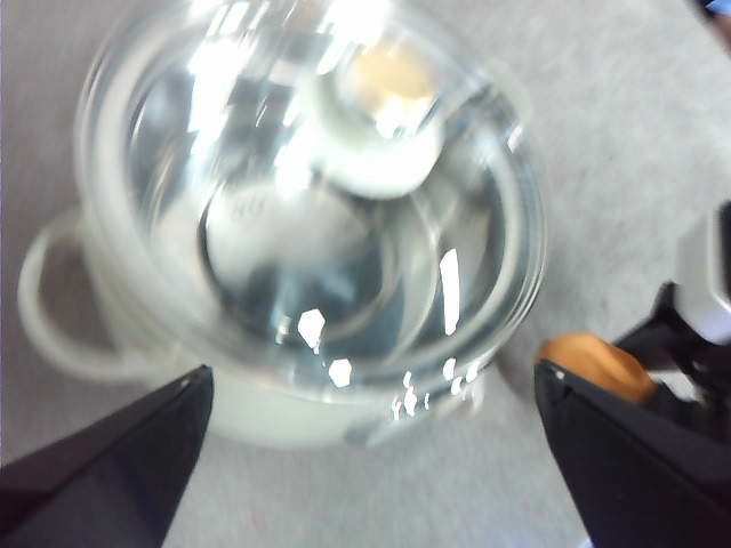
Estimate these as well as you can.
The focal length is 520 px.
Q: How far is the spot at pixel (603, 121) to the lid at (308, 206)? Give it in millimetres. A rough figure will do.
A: 388
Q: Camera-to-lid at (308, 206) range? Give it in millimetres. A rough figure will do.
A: 392
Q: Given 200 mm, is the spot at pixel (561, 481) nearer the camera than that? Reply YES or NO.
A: NO
